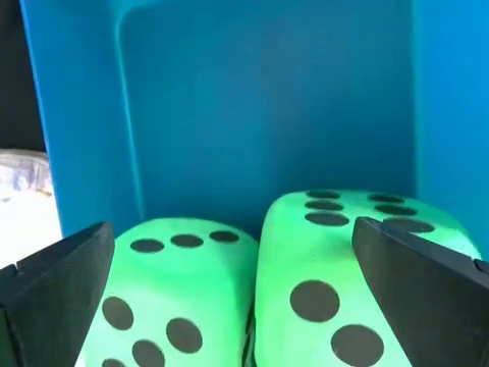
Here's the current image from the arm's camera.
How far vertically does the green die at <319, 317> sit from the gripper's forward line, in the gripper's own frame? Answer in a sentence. That's 3.2 centimetres down, gripper frame.
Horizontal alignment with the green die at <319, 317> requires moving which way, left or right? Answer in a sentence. Pretty sure it's right.
